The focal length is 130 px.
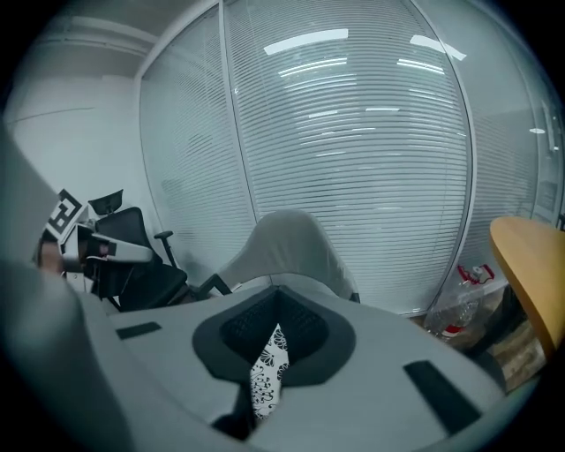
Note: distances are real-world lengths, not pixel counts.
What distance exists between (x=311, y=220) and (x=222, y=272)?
389 millimetres

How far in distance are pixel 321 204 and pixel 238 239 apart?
52.3 centimetres

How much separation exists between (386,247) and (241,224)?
0.754 meters

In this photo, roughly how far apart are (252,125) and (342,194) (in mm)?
516

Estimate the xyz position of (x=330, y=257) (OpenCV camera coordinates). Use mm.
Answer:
(158, 108, 416)

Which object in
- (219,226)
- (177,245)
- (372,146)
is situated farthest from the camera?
(177,245)

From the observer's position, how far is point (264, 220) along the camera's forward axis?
533 millimetres

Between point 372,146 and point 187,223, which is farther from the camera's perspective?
point 187,223

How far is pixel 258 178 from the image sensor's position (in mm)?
618

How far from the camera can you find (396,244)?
1.630ft

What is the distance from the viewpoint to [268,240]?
1.749 ft

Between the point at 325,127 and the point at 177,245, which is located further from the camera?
the point at 177,245

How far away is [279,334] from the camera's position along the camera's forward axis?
0.361 metres

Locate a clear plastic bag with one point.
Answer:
(459, 309)

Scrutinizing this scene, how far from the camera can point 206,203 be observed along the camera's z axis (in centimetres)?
78.3

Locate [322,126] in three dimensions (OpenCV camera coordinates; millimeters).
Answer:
(162, -394, 454)

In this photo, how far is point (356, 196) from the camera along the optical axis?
505 mm

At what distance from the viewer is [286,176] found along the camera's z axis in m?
0.573
